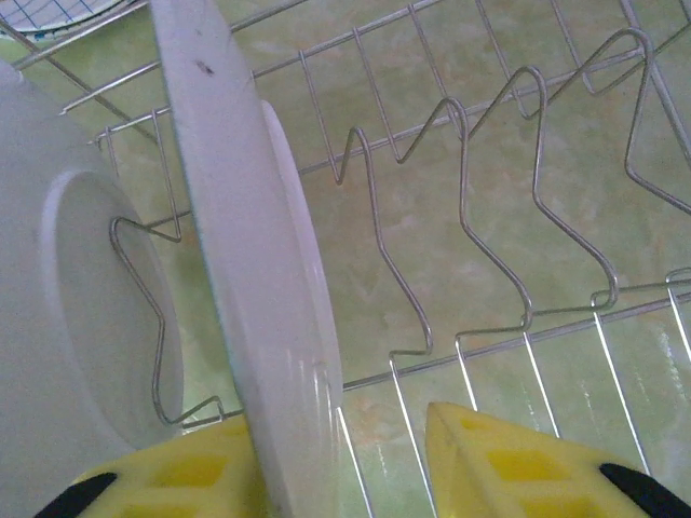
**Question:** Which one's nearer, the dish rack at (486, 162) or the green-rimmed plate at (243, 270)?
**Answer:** the green-rimmed plate

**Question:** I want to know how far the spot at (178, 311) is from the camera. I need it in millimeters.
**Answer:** 249 mm

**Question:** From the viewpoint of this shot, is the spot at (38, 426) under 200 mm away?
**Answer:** yep

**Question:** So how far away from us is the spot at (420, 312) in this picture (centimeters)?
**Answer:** 22.0 cm

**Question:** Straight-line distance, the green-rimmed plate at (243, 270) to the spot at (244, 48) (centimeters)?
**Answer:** 24.3 cm

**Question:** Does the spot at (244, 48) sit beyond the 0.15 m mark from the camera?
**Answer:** yep

